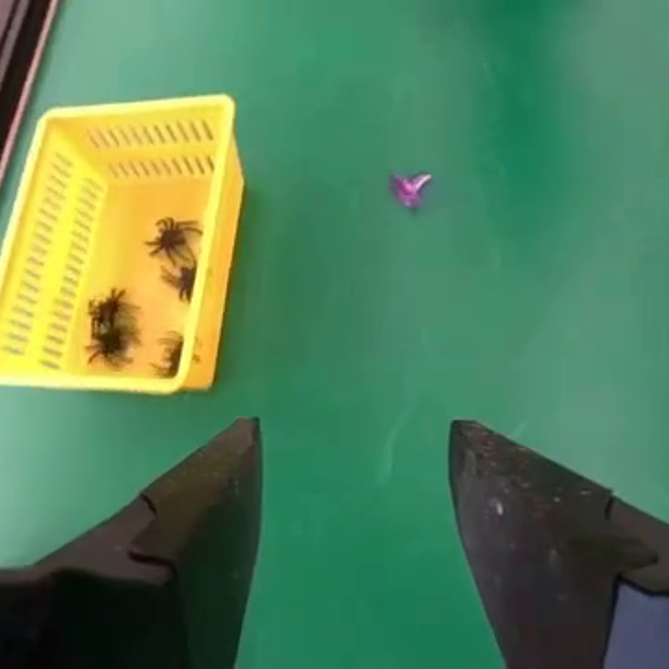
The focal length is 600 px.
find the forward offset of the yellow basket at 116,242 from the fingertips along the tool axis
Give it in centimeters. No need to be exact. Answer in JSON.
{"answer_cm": 25}
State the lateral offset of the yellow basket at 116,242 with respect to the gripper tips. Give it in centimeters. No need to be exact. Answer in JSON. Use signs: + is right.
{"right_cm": -12}
